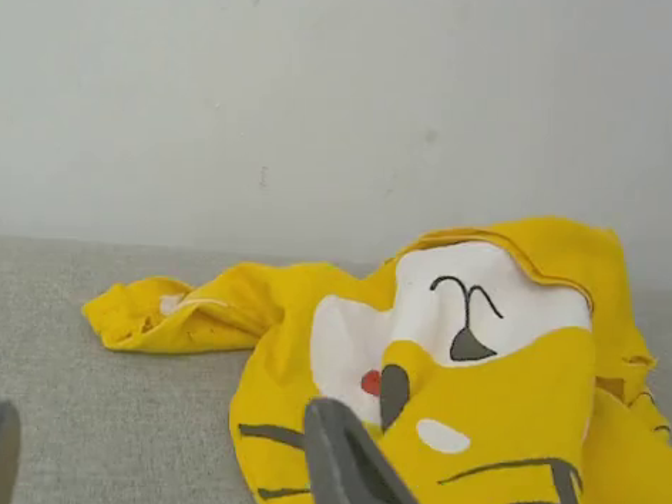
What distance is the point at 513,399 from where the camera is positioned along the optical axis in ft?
0.833

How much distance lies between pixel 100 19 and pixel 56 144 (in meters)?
0.096

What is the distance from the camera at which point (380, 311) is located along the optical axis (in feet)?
1.062

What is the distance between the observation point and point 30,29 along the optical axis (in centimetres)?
45.9

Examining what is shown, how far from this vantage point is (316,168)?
0.571 m

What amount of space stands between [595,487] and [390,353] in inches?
3.45

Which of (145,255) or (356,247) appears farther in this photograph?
(356,247)

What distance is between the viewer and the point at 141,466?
0.231 meters

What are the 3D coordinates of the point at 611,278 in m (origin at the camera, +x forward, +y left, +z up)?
(0.359, -0.125, -0.014)

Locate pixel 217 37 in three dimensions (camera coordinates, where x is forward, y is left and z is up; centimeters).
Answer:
(49.9, 8.3, 14.8)

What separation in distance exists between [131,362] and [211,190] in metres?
0.285

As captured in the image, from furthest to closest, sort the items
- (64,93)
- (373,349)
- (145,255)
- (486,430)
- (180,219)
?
(180,219), (64,93), (145,255), (373,349), (486,430)

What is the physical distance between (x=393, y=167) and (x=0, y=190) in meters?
0.306

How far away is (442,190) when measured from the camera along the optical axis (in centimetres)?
61.1

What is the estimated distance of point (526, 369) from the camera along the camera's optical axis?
27.4cm

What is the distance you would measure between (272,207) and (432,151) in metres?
0.131

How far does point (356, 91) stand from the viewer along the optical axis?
1.797ft

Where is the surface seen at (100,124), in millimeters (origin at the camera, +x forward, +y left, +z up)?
(504, 171, 94)

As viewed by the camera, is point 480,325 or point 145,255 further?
point 145,255

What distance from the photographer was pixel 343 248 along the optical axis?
61.3 cm

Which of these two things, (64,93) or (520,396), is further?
(64,93)

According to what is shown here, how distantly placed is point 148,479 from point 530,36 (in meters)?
0.454

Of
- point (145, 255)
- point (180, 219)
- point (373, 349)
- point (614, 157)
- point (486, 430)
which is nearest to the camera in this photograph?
point (486, 430)
